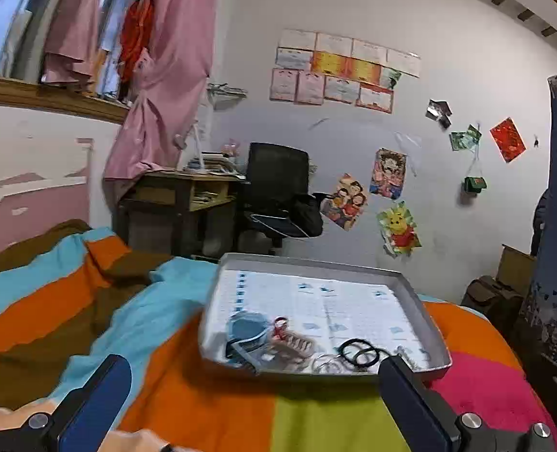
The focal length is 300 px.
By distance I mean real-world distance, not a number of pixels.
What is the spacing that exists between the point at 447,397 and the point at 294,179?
183.6cm

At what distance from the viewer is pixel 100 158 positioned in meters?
1.05

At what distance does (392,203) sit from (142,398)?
220.5 cm

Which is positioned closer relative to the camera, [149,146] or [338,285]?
[338,285]

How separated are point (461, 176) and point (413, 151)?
465 millimetres

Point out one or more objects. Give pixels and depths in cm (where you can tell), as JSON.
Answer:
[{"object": "striped bedspread", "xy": [307, 439], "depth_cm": 26.4}, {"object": "red beaded string", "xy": [280, 325]}, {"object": "light blue wristwatch", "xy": [247, 330], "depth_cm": 34.6}]

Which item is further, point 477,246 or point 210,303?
point 477,246

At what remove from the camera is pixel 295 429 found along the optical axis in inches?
10.83

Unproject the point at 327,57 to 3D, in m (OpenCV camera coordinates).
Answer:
(0.407, -1.373, 2.091)

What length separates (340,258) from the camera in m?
2.29

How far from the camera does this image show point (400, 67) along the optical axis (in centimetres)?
202.8

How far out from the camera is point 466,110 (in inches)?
78.71

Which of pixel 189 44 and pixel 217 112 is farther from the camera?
pixel 217 112

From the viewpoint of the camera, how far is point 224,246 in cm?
237.9

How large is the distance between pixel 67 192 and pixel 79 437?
110.0 cm

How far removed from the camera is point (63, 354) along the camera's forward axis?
0.39 meters

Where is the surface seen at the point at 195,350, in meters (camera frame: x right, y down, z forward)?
(-0.112, 0.165, 0.362)

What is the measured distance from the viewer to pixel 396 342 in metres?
0.41
